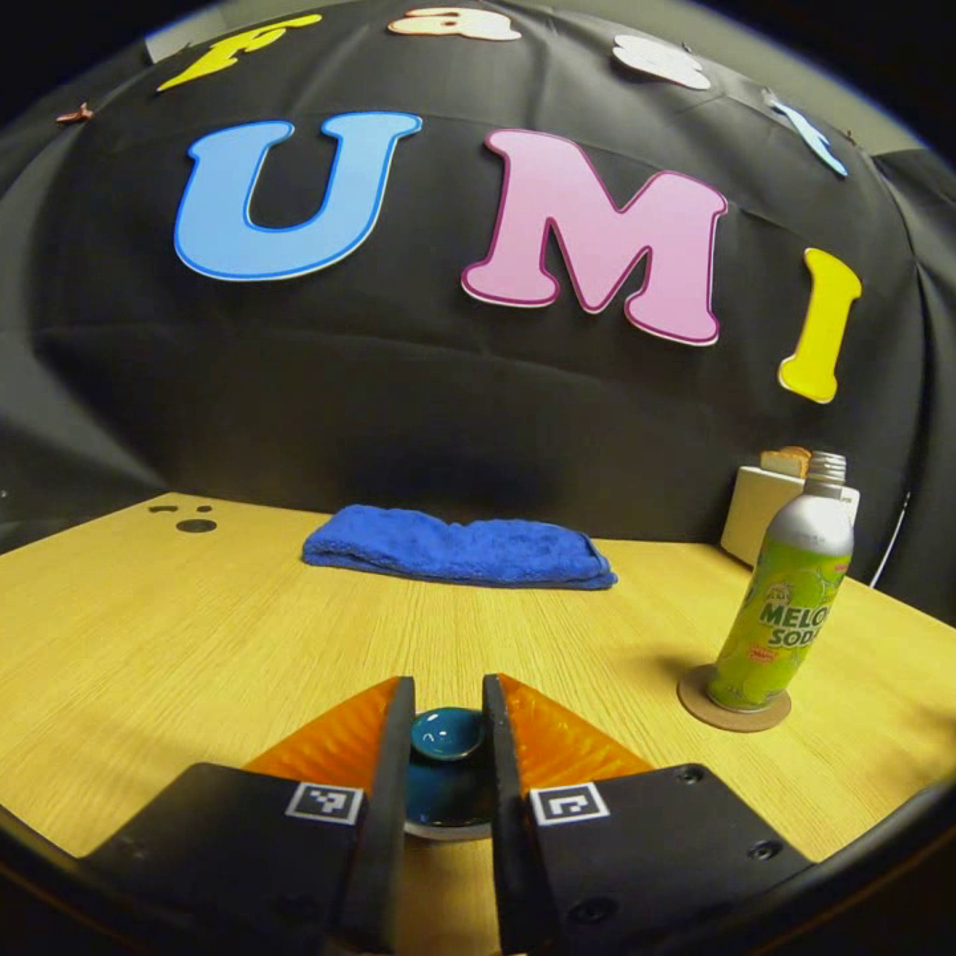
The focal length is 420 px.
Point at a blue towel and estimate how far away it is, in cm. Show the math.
Pixel: (401, 542)
Endpoints: (311, 535), (609, 563)
Size in the image = sqrt((609 - 311)**2 + (563 - 535)**2) = 299 px
Physical size ~ 32.3 cm
Depth = focal length * physical size / size in the image = 420 * 32.3 / 299 = 45.4 cm
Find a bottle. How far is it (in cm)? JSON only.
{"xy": [790, 588], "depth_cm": 16.6}
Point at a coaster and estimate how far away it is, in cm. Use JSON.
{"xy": [725, 718], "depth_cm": 17.8}
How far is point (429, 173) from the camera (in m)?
0.391
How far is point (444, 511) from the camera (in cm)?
56.0
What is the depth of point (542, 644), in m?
0.293
